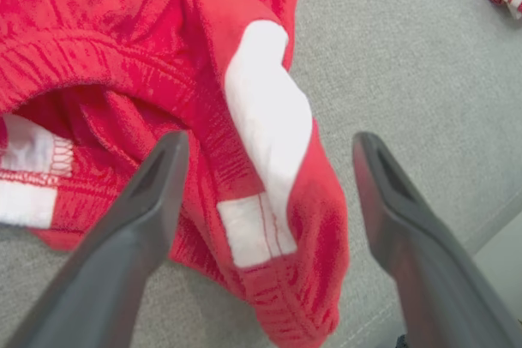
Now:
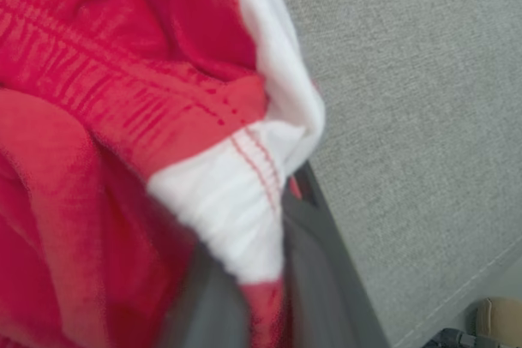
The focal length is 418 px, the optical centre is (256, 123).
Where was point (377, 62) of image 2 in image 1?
[378, 113]
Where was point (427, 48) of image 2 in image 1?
[407, 103]
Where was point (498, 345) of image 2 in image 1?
hidden
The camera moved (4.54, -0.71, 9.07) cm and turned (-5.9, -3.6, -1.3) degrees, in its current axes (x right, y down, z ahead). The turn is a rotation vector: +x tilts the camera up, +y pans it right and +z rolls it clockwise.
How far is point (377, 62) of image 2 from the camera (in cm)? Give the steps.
Same point in image 1: (378, 113)
Lens distortion: small
Corrected for the turn = (378, 113) rotated by (5.9, 3.6, 1.3) degrees = (409, 72)
Parallax in x = 409 - 377 = 32 px
Pixels from centre = 409 - 256 = 153 px
Depth = (focal length × move right - pixels from centre × move ahead) / parallax = (418 × 4.54 - 153 × 9.07) / 32 = (1897.72 - 1387.71) / 32 = 510.01 / 32 = 15.9 cm
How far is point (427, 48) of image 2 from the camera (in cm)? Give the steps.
Same point in image 1: (407, 103)
Lens distortion: small
Corrected for the turn = (407, 103) rotated by (5.9, 3.6, 1.3) degrees = (440, 62)
Parallax in y = 62 - 48 = 14 px
Pixels from centre = 62 - 123 = -61 px
Depth = (focal length × move down - pixels from centre × move ahead) / parallax = (418 × (-0.71) - (-61) × 9.07) / 14 = (-296.78 - (-553.27)) / 14 = 256.49 / 14 = 18.3 cm
